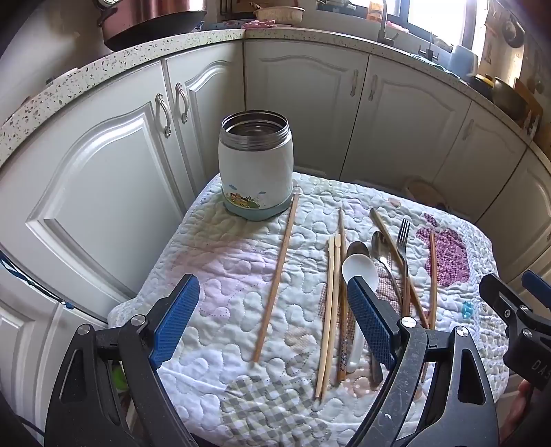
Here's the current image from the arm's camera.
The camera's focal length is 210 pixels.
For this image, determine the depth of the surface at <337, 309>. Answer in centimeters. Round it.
roughly 22 centimeters

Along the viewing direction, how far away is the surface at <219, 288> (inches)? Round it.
roughly 9 inches

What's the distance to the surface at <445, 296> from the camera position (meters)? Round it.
roughly 0.22 meters

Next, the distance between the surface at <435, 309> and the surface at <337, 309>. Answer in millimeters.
roughly 145 millimeters

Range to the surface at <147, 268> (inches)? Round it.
roughly 18 inches

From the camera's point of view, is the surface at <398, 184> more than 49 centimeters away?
yes

